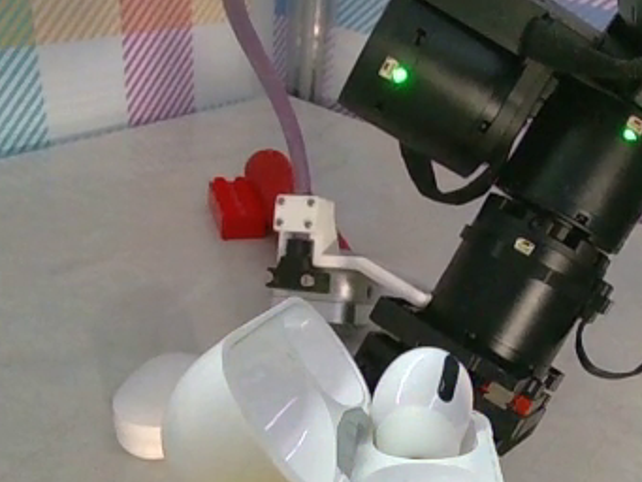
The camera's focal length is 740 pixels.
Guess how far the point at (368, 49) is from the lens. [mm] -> 260 millimetres
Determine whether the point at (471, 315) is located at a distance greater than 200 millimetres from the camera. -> yes
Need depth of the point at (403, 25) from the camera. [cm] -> 25.8 centimetres
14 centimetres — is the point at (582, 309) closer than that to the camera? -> no
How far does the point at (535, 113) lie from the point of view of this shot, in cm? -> 27.4 centimetres
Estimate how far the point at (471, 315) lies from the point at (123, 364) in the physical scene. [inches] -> 8.8 inches
